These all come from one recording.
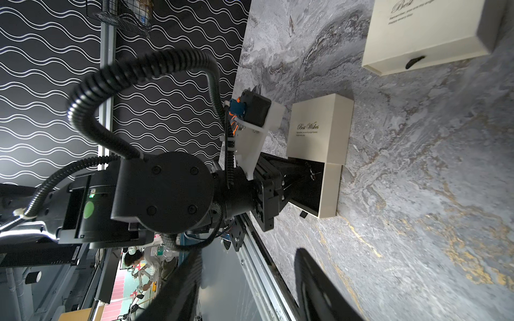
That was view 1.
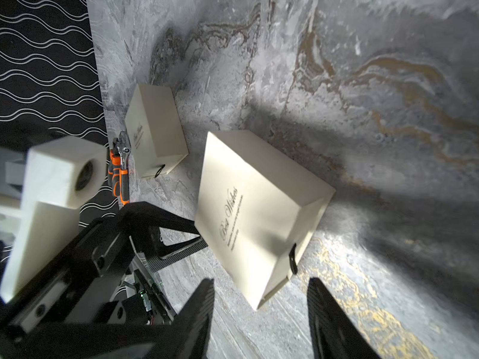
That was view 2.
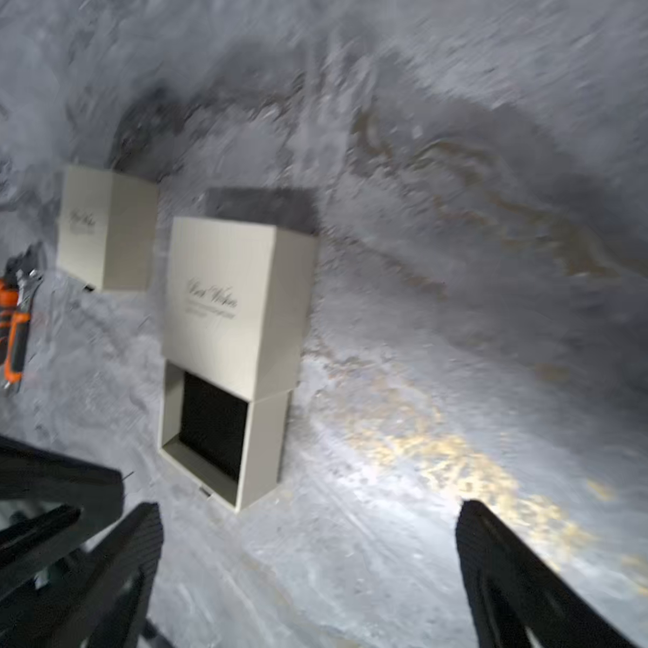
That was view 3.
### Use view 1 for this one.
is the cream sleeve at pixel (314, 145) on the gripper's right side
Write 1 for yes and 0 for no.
1

